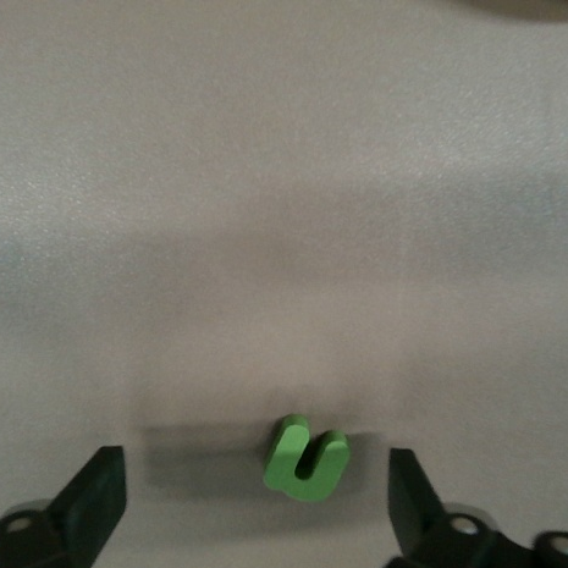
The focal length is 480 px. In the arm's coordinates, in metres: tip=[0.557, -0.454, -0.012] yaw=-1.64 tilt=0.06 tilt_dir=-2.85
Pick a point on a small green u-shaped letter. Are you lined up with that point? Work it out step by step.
Small green u-shaped letter: at (308, 458)
Where the gripper would land: (256, 477)
Gap right in the image ~ 0.018 m
Gap up in the image ~ 0.009 m
Image right, in the arm's axes = (cos(yaw), sin(yaw)) = (cos(-1.64), sin(-1.64)) = (-0.069, -0.998)
Image up, in the arm's axes = (-sin(yaw), cos(yaw)) = (0.998, -0.069)
Move = gap right * image right + gap up * image up = 0.018 * (-0.069, -0.998) + 0.009 * (0.998, -0.069) = (0.008, -0.019) m
Target = tip + move = (0.557, -0.454) + (0.008, -0.019) = (0.565, -0.473) m
Distance to move = sqrt(0.008**2 + (-0.019)**2) = 0.021 m
Lined up (within 0.02 m)? 0.021 >= 0.02, so no
